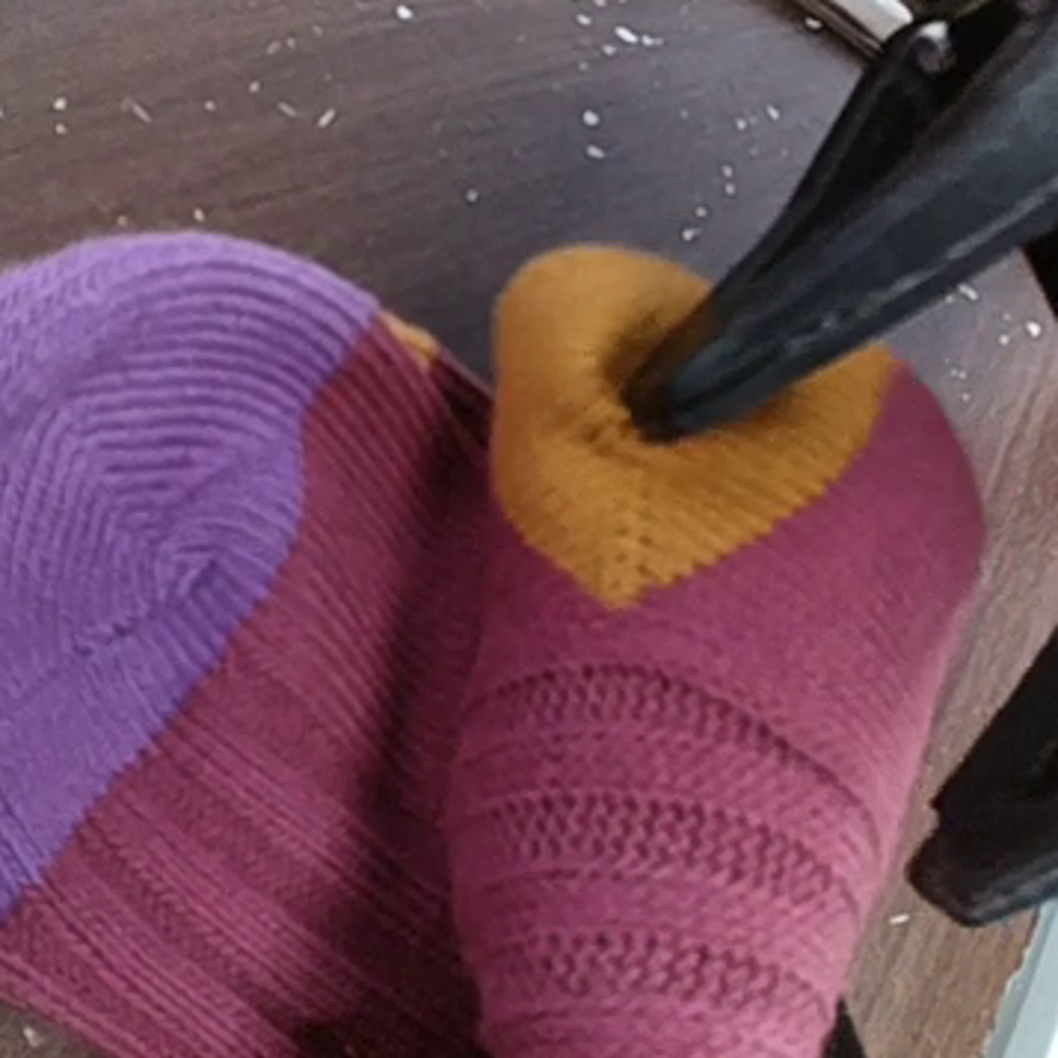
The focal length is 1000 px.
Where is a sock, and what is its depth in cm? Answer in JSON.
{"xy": [721, 617], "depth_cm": 8.0}
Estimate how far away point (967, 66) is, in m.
0.112
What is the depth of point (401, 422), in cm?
10.4
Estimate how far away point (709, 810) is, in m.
0.070
